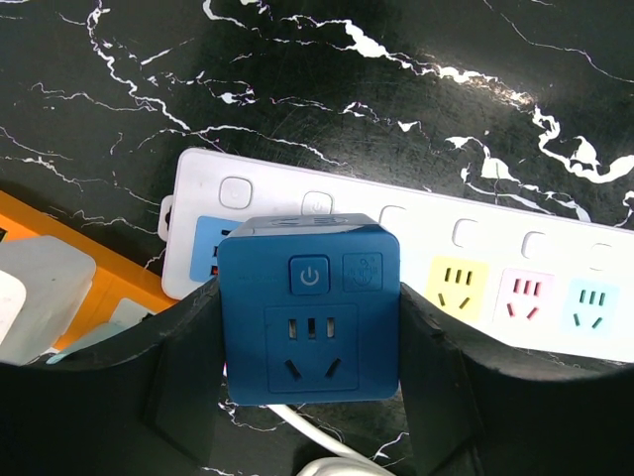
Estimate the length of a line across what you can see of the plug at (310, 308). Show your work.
Real span ≈ 5.8 cm
Edge pixels: (222, 312), (398, 306)
Span in the image = √((398 - 222)² + (312 - 306)²) = 176 px
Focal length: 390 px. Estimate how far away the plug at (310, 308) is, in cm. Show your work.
Depth = focal length × real span / span in the image = 390 × 5.8 / 176 = 12.9 cm
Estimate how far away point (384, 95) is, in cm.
22.7
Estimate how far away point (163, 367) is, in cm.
8.0
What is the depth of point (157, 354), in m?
0.08
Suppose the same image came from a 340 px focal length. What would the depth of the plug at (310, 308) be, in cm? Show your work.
Depth = focal length × real span / span in the image = 340 × 5.8 / 176 = 11.2 cm
